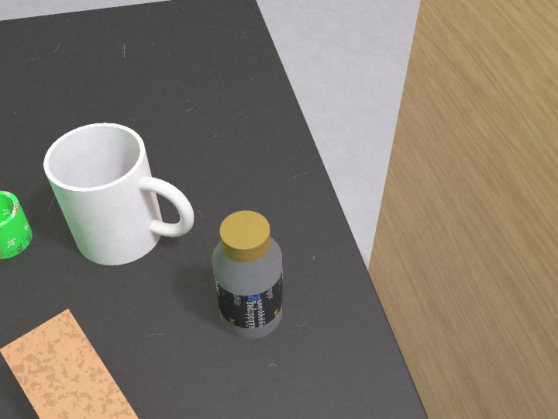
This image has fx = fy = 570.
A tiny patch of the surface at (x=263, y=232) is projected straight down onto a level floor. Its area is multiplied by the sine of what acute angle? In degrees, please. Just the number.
89

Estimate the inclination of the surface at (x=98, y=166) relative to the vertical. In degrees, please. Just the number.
0

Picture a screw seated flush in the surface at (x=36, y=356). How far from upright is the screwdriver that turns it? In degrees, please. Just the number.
18

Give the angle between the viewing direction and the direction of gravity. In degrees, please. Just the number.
41

